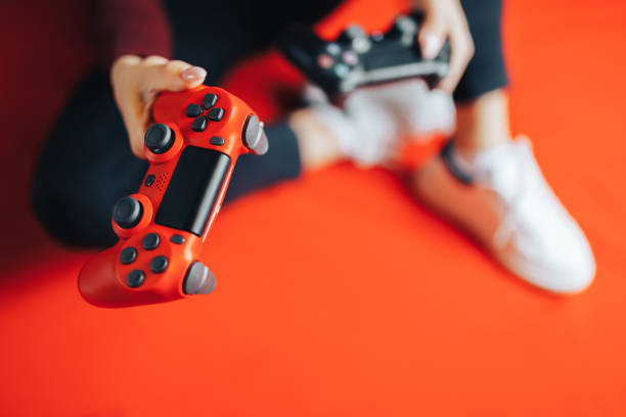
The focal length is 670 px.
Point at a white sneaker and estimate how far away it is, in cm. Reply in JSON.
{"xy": [510, 215], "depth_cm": 72.7}
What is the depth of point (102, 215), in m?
0.636
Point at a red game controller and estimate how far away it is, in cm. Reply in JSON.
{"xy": [174, 200], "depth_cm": 46.7}
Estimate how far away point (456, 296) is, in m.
0.688
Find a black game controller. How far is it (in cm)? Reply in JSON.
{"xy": [363, 55], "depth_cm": 58.7}
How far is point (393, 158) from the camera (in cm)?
82.0
